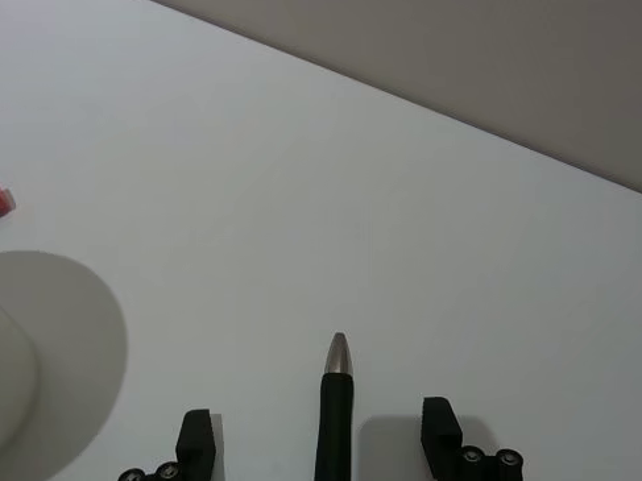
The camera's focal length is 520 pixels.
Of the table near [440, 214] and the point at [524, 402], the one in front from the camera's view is the point at [524, 402].
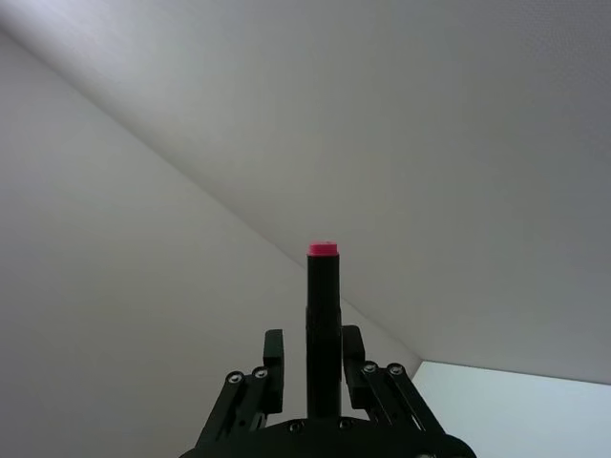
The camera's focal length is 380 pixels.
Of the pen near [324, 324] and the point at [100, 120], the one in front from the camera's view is the pen near [324, 324].
